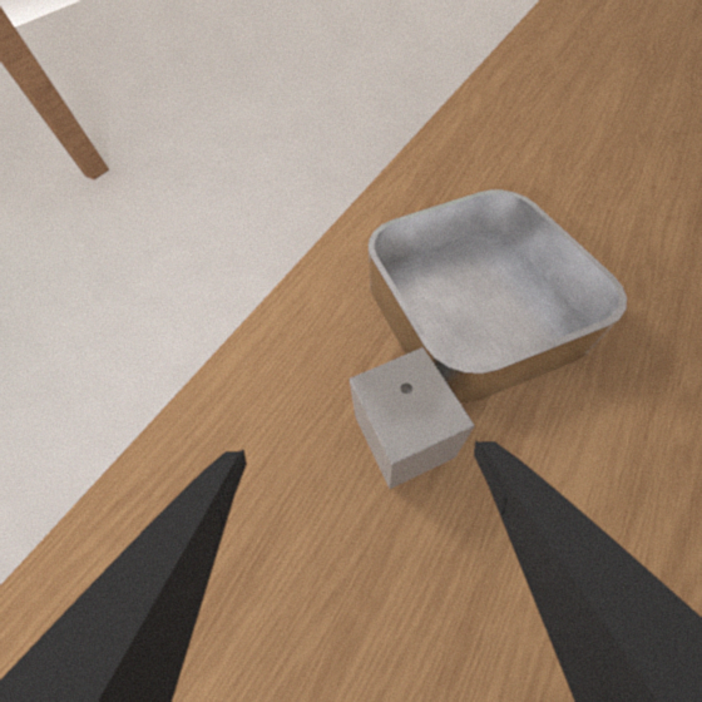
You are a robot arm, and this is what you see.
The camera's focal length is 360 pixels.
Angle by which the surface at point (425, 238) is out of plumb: 0°
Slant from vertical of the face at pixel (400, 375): 90°
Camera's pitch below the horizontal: 58°
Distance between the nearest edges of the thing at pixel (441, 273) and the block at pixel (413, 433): 9 mm
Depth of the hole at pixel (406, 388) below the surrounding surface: 4 mm
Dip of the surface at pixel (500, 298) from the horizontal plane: 0°
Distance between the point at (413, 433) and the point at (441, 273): 200 mm
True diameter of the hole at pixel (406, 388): 8 mm
